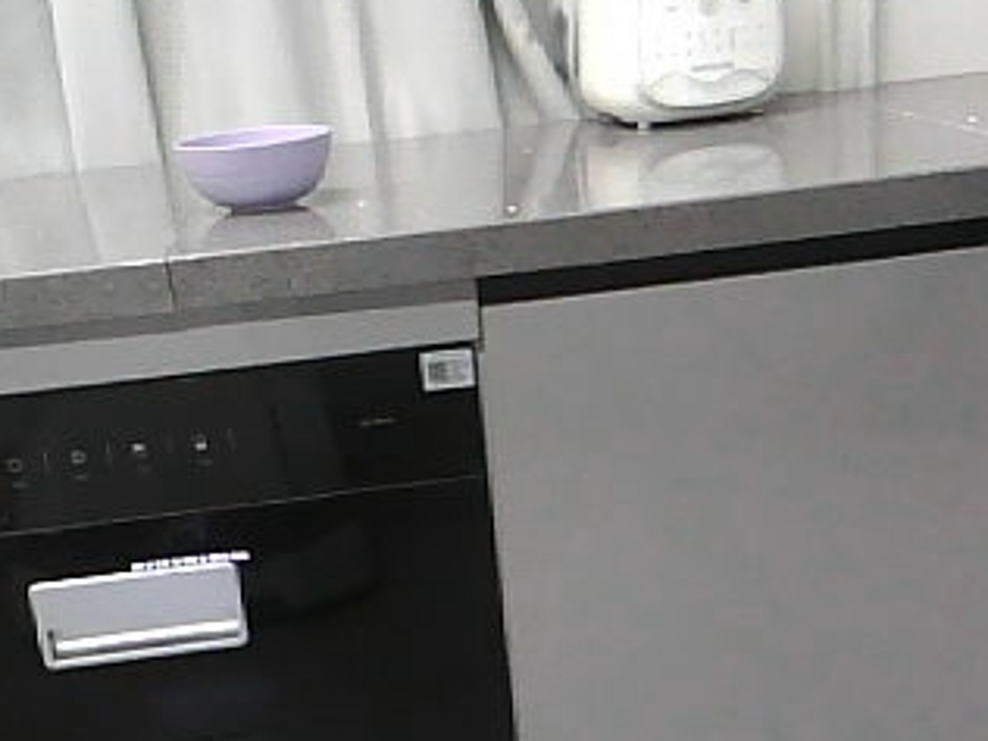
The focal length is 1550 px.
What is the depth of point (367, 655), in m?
1.280
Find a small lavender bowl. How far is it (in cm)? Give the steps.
Position in the image: (251, 167)
Endpoints: (188, 176), (325, 160)
Apparent size = sqrt((325 - 188)^2 + (176 - 160)^2) = 138 px
True size: about 11.5 cm
Depth = focal length * true size / apparent size = 1550 * 11.5 / 138 = 129.2 cm
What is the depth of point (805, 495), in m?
1.280
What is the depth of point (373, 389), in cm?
119.1
